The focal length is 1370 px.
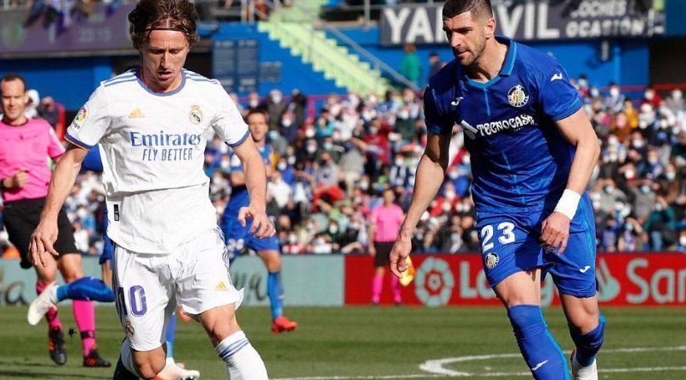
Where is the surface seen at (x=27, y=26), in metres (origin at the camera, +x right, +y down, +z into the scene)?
(-9.48, -4.93, 40.92)

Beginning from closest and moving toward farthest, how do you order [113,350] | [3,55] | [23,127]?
[23,127], [113,350], [3,55]

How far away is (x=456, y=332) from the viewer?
653 inches

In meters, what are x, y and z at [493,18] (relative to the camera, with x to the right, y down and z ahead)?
(0.82, -0.94, 7.50)

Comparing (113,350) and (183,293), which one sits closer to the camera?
(183,293)

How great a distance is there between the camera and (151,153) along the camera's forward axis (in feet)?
23.0

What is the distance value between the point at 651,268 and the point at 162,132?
16777 mm

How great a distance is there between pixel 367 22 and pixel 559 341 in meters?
22.6

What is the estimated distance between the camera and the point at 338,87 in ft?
117

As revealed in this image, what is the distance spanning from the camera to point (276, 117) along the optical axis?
30.4 m

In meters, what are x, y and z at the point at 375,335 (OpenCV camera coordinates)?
(0.38, 1.72, 16.18)

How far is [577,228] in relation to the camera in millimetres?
7644

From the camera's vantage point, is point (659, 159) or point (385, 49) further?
point (385, 49)

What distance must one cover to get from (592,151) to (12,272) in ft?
68.8

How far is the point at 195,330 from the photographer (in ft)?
57.2

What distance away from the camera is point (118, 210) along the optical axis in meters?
7.14

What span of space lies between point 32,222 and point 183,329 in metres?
5.93

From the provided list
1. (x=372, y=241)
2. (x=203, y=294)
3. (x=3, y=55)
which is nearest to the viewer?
(x=203, y=294)

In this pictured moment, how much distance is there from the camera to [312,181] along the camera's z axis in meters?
28.3

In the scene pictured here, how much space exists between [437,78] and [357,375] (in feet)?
13.8

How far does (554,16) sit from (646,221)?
35.1 feet

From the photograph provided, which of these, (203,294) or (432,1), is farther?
(432,1)

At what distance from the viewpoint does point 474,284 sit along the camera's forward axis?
942 inches
